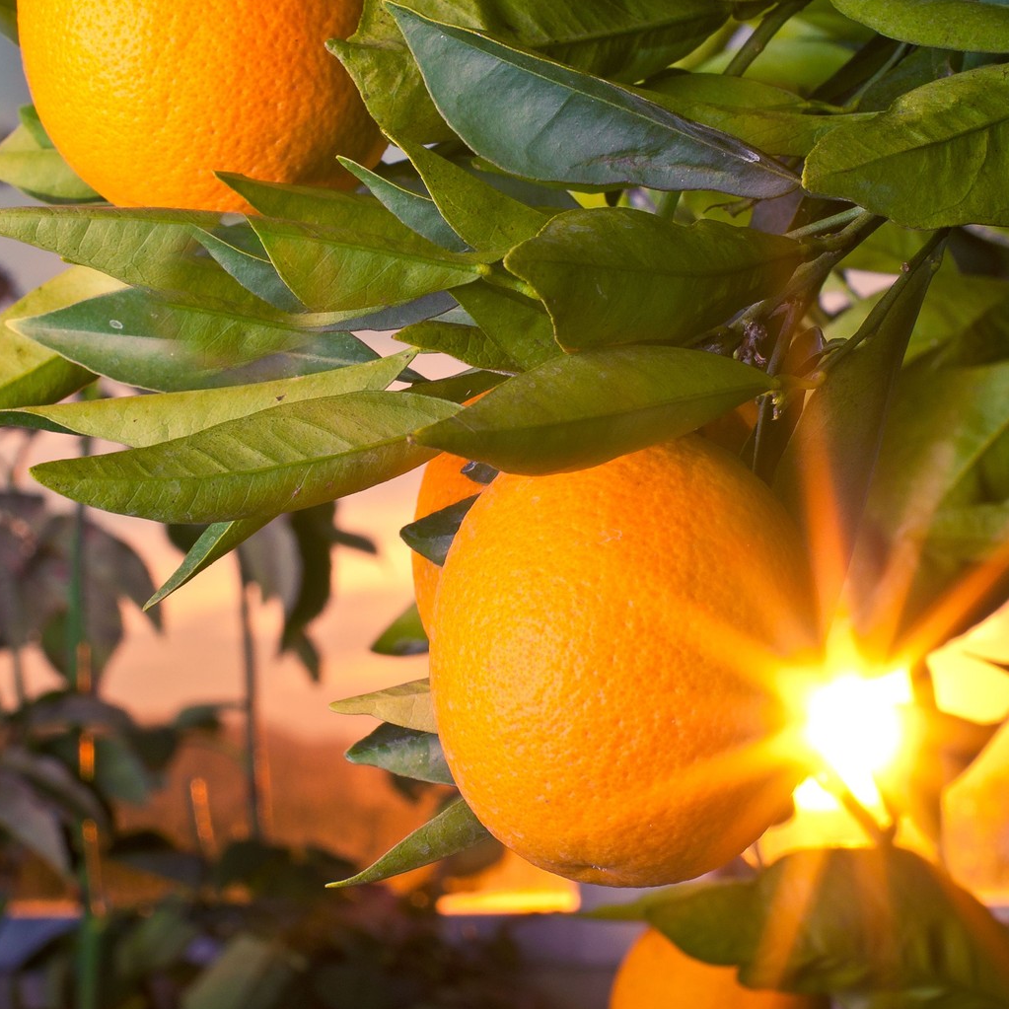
Quick check: width of the orange at (622,661) (mm)? Return JSON. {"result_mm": 77}
distance camera the green leaf at (194,405)
(in mm) Return JSON. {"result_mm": 347}
